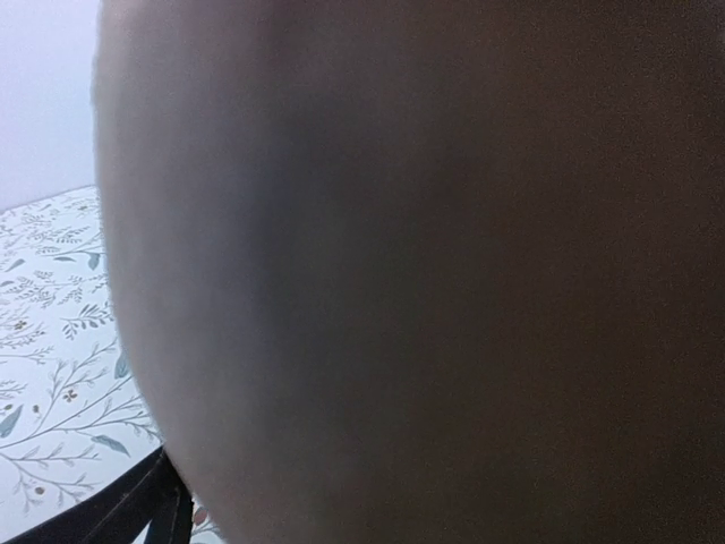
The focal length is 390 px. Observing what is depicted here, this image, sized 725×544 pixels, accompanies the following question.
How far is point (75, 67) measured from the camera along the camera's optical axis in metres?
0.42

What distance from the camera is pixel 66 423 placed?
0.20 metres

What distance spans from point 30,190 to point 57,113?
14.2 cm

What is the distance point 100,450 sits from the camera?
194 millimetres

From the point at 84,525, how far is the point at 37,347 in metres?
0.31

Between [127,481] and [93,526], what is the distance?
1.7 centimetres

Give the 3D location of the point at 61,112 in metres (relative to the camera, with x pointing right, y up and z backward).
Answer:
(-0.463, 0.239, -0.446)

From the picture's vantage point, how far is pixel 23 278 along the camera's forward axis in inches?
12.93

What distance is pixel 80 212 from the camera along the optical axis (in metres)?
0.45

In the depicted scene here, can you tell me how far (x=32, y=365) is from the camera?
23.8 cm

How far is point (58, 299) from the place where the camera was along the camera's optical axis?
306 millimetres

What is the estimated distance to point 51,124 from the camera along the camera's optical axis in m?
0.45

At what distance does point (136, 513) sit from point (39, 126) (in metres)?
0.65

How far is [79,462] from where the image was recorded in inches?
7.22

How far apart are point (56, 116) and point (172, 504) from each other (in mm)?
633

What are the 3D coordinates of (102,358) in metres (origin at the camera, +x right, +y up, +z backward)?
(-0.205, -0.074, -0.257)

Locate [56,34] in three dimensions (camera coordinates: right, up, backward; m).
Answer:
(-0.449, 0.343, -0.377)
